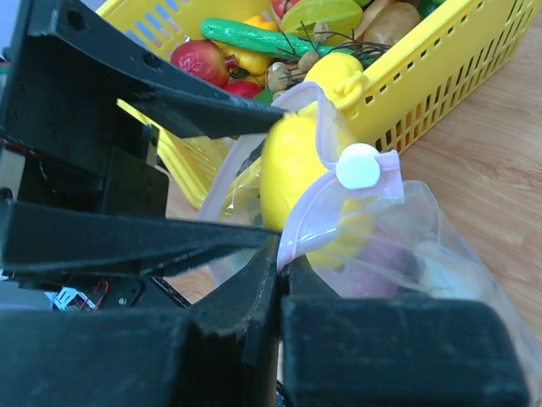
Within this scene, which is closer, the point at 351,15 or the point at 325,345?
the point at 325,345

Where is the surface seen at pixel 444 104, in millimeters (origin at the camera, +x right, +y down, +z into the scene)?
(213, -121, 430)

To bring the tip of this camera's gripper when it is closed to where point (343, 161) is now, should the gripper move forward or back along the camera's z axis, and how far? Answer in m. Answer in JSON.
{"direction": "back", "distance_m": 0.021}

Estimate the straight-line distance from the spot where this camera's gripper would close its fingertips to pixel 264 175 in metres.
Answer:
0.05

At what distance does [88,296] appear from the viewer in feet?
1.95

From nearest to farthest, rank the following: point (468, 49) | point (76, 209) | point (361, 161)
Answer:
point (361, 161)
point (76, 209)
point (468, 49)

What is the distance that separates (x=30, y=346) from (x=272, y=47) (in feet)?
1.47

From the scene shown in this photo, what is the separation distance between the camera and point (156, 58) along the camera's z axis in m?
0.17

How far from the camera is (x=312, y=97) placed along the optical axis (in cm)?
19.3

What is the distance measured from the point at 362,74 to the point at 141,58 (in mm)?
156

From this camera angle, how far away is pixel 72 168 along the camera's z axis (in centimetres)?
16.2

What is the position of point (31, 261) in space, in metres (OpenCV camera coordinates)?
(-0.080, 0.019, 0.127)

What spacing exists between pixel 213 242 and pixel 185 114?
0.225ft

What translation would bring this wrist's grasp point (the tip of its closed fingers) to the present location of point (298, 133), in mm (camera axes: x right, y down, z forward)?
(9, -52, 30)

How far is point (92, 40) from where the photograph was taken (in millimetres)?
150

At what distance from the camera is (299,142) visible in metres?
0.18

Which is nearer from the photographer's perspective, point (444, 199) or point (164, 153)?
point (164, 153)

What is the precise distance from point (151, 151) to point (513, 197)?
0.41 m

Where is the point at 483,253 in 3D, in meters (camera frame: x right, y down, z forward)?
(0.250, 0.058, 0.407)

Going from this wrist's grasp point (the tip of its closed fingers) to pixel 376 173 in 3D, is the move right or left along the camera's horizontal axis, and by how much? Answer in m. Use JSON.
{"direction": "right", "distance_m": 0.033}

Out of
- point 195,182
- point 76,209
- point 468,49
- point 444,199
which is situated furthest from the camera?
point 444,199

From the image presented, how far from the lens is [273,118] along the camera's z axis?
18.9cm

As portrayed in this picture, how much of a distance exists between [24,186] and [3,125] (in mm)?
27

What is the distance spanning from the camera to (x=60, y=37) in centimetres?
13.9

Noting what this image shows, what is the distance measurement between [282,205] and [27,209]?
10.1 cm

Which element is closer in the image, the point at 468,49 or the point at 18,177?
the point at 18,177

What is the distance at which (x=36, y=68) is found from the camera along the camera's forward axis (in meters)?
0.14
